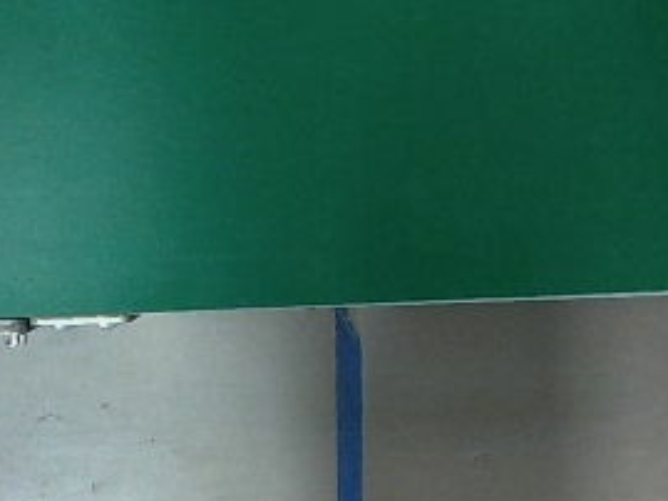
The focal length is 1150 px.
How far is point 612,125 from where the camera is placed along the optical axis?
37.9 centimetres

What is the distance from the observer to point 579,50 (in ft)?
1.24

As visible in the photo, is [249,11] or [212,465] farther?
[212,465]

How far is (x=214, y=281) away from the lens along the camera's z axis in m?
0.38

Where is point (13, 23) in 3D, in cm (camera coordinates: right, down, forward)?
(-10.2, -7.2, 37.1)

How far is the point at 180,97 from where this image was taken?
0.37m

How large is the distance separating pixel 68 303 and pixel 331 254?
0.09 meters

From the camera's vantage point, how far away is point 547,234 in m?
0.38

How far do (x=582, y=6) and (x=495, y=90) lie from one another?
0.125 ft

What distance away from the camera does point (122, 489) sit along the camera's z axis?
448 millimetres

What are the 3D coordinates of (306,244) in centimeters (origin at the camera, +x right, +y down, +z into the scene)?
(-0.9, -0.2, 37.6)

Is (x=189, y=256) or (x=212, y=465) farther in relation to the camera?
(x=212, y=465)

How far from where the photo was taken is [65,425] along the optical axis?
0.45 metres

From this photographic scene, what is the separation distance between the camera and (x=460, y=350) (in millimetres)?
450

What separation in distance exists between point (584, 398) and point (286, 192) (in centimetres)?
15.8

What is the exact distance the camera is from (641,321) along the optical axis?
45.2 centimetres

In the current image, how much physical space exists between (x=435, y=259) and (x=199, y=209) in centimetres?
7.8

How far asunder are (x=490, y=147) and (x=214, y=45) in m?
0.09

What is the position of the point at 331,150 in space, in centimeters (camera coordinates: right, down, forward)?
(-0.1, -3.2, 37.6)

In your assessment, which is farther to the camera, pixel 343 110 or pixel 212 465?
pixel 212 465

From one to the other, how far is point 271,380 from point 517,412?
0.10m
